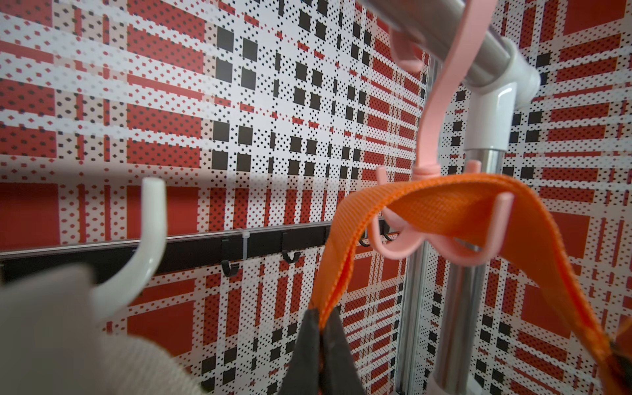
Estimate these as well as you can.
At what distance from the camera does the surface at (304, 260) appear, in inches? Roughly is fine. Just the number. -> 16
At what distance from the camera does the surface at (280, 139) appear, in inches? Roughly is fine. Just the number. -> 13
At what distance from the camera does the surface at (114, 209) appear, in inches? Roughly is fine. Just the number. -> 9
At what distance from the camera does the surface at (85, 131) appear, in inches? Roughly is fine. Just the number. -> 8
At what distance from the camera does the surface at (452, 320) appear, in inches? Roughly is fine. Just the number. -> 6
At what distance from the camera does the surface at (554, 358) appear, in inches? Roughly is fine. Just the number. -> 16
